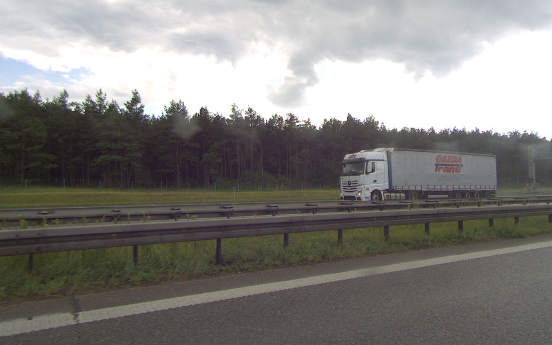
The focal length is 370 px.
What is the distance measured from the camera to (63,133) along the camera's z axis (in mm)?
46829

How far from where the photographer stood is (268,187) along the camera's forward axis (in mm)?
53168

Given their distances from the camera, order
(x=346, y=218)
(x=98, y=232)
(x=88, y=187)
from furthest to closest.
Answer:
(x=88, y=187) > (x=346, y=218) > (x=98, y=232)

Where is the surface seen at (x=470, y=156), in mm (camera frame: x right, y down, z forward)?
(16631, -1292, 31612)

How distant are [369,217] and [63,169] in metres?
54.7

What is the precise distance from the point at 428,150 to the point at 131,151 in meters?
34.9

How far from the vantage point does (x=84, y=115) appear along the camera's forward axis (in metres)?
49.6

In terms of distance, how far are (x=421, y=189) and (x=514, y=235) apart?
66.9 ft

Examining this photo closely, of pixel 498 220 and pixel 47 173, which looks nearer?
pixel 498 220

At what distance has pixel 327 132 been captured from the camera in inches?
2402

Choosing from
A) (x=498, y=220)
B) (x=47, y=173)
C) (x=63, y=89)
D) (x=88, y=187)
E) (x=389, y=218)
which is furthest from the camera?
(x=47, y=173)

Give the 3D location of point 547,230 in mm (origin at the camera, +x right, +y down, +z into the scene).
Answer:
(7145, 1480, 9759)

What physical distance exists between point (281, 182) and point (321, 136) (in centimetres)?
1115

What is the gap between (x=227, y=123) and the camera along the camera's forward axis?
5429 centimetres

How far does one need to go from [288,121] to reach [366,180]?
33777mm

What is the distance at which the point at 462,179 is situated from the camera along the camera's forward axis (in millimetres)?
31182

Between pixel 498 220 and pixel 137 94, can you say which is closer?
pixel 498 220

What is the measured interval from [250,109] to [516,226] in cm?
4595

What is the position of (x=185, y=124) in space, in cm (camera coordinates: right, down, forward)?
(-1243, -635, 5033)

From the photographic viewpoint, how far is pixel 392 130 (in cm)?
7651

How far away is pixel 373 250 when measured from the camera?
6.93m

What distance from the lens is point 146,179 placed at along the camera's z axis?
4964 centimetres

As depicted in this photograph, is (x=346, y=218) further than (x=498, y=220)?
No
